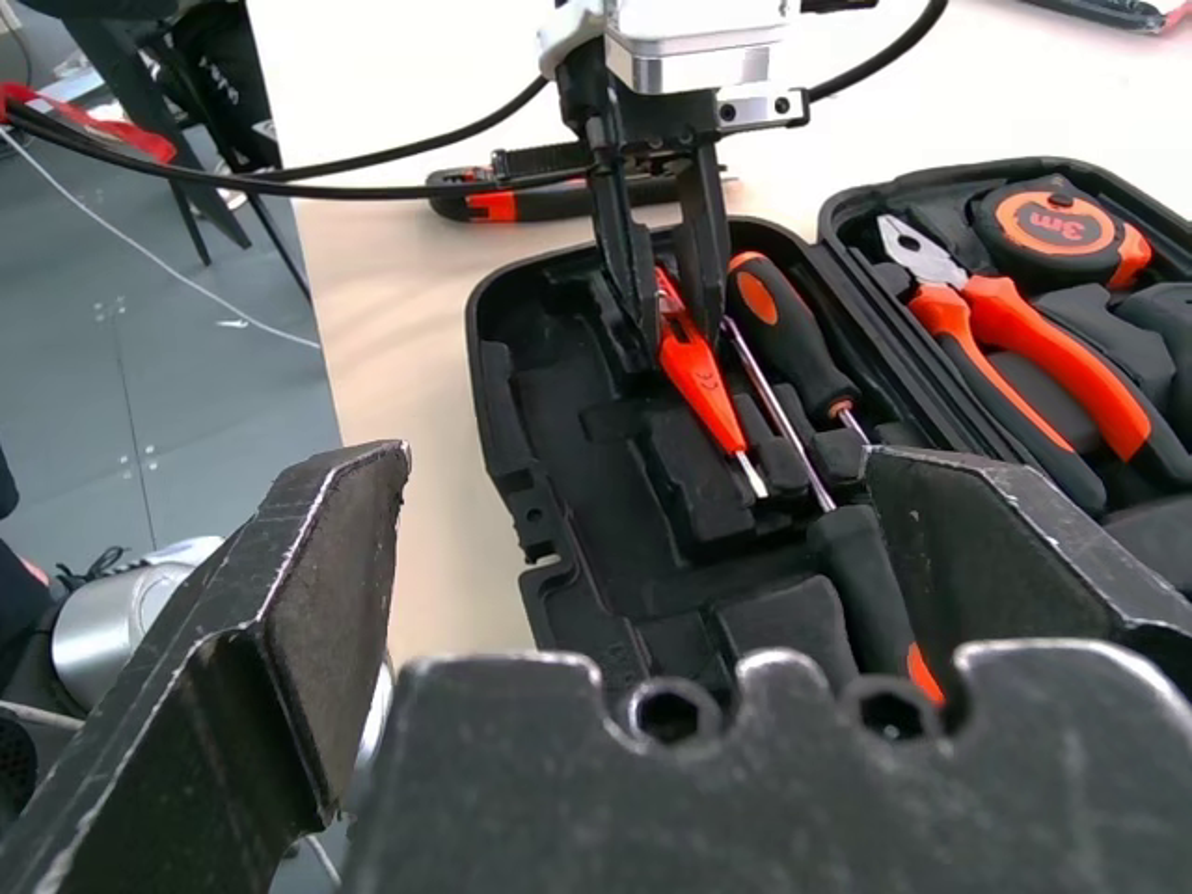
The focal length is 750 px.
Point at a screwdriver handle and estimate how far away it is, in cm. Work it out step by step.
Position in the image: (775, 321)
Edge pixels: (761, 356), (813, 317)
Span in the image = sqrt((813 - 761)^2 + (356 - 317)^2) = 65 px
Physical span: about 2.4 cm
Distance from the camera = focal length * physical span / span in the image = 750 * 2.4 / 65 = 27.7 cm
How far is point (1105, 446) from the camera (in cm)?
24.2
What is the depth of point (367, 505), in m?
0.09
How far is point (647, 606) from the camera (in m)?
0.22
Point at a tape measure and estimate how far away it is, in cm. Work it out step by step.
Position in the image: (1045, 231)
Edge pixels: (978, 234), (1137, 230)
Span in the image = sqrt((1137 - 978)^2 + (234 - 230)^2) = 159 px
Physical span: about 6.0 cm
Distance from the camera = focal length * physical span / span in the image = 750 * 6.0 / 159 = 28.3 cm
